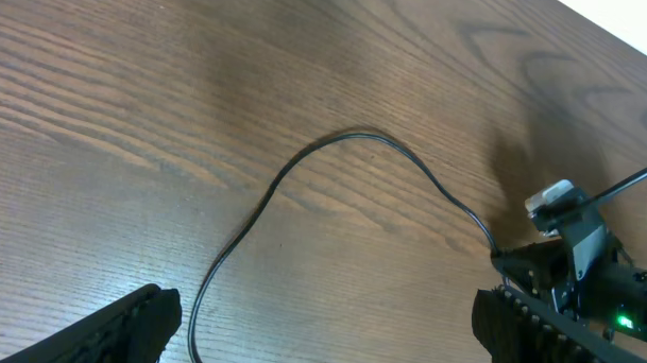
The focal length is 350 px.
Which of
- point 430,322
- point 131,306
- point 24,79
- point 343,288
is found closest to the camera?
point 131,306

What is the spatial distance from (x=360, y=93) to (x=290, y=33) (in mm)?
90

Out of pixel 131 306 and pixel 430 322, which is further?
pixel 430 322

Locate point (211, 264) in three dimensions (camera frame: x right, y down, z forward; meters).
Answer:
(-0.099, 0.074, 0.307)

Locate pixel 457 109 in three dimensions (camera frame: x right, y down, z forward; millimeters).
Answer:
(154, -82, 393)

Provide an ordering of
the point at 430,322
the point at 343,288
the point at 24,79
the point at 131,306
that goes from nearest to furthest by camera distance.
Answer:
the point at 131,306 → the point at 24,79 → the point at 343,288 → the point at 430,322

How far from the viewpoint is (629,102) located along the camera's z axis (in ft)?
1.600

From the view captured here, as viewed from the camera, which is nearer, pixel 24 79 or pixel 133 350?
pixel 133 350

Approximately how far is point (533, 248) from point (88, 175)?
41.7cm

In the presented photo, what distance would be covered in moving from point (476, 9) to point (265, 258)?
373mm

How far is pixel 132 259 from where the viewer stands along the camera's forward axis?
11.33 inches

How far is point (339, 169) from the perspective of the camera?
346mm

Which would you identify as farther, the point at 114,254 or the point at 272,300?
the point at 272,300

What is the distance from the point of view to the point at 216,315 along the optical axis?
0.308 meters

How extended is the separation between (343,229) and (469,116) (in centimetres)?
20.1

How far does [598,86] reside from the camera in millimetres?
469

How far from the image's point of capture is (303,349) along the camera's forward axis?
1.088ft

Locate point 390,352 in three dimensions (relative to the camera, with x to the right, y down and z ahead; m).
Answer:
(0.071, 0.181, 0.361)

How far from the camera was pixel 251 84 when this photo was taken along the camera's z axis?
0.321m

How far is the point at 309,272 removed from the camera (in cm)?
33.5

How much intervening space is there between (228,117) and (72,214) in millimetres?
148

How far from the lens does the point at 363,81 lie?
14.05 inches

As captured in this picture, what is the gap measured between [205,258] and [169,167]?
0.086 m
